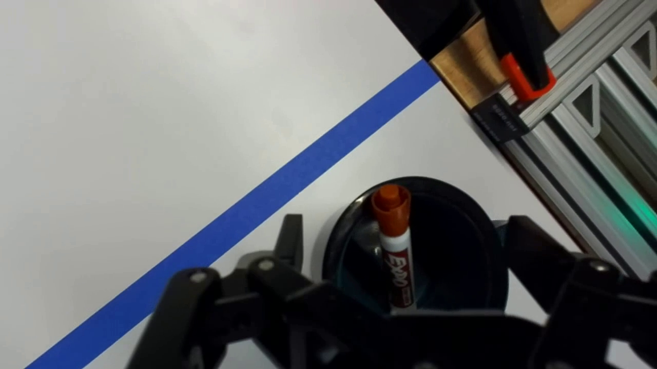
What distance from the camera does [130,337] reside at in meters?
0.26

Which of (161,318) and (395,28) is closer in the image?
(161,318)

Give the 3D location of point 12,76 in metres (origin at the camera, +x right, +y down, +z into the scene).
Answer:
(-0.227, -0.078, 0.268)

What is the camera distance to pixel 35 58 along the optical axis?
10.70 inches

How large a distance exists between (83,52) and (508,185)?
1.133 ft

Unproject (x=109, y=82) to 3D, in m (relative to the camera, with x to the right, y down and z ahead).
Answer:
(-0.163, -0.076, 0.277)

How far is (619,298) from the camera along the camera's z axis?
0.334 ft

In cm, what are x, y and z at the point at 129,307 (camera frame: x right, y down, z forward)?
(-13.9, 8.4, 25.8)

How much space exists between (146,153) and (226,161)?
0.06 metres

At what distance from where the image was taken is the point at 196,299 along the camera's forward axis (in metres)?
0.10

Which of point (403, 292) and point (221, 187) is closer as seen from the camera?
point (403, 292)

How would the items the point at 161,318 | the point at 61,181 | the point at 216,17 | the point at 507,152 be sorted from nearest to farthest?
the point at 161,318 → the point at 61,181 → the point at 216,17 → the point at 507,152

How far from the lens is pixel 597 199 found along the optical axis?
283 millimetres

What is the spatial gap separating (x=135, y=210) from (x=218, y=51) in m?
0.14

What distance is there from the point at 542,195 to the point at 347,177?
166 mm

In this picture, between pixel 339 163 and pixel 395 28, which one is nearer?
pixel 339 163

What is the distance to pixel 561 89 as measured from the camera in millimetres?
287

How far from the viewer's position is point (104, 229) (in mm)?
263

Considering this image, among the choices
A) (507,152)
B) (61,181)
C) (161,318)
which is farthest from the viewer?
(507,152)

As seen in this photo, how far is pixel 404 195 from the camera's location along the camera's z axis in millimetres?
188

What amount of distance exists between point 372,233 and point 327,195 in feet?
0.15

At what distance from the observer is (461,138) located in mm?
312

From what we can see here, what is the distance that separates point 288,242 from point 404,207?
75 mm
